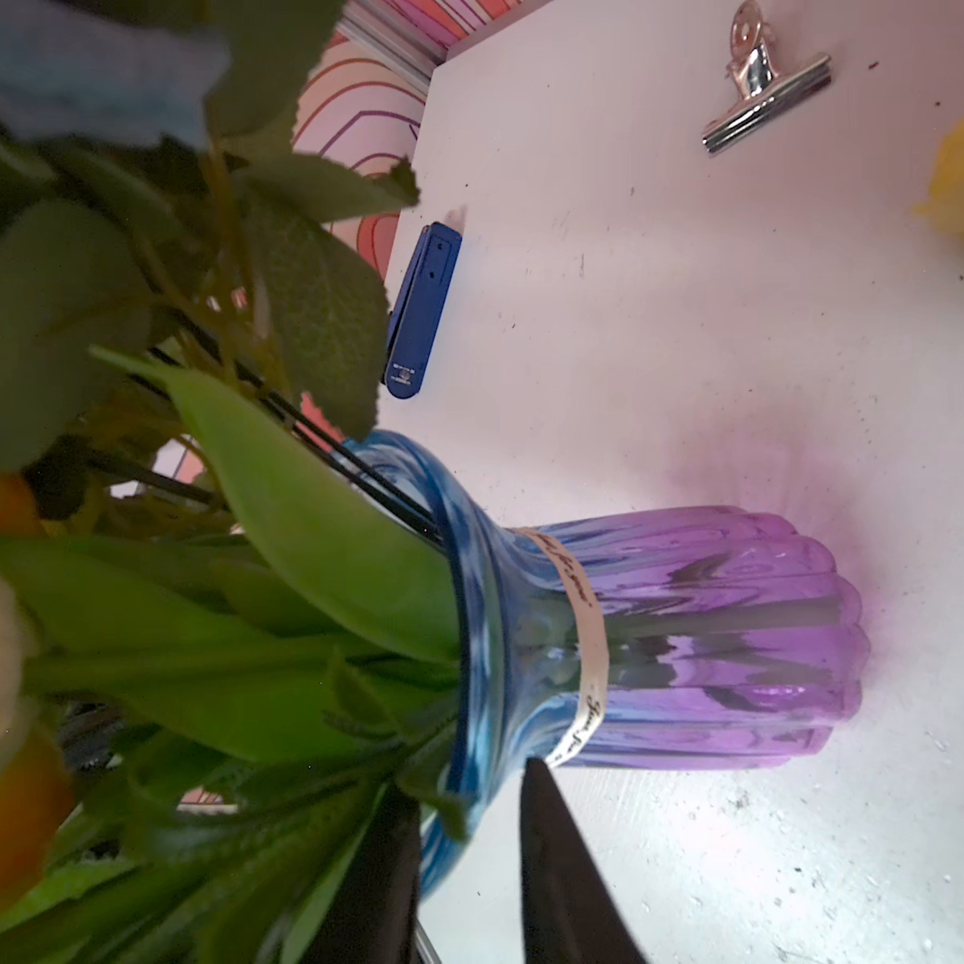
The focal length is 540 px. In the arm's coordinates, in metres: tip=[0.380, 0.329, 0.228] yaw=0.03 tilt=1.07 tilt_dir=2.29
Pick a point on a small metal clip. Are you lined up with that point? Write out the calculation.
Small metal clip: pixel (770, 91)
Where the gripper would land, going straight down: (838, 717)
Gap right in the image ≈ 0.012 m (as if seen from straight overhead; perspective puts the point's pixel left of the landing spot)
Gap up in the image ≈ 0.293 m
Image right, in the arm's axes = (cos(yaw), sin(yaw)) = (cos(0.03), sin(0.03)) = (1.000, 0.030)
Image up, in the arm's axes = (-sin(yaw), cos(yaw)) = (-0.030, 1.000)
Move = gap right × image right + gap up × image up = 0.012 × (1.000, 0.030) + 0.293 × (-0.030, 1.000) = (0.003, 0.293) m
New position = tip + move = (0.380, 0.329) + (0.003, 0.293) = (0.383, 0.622) m
Distance to move = √(0.003² + 0.293²) = 0.293 m
Lined up (within 0.02 m)? 0.293 ≥ 0.02, so no
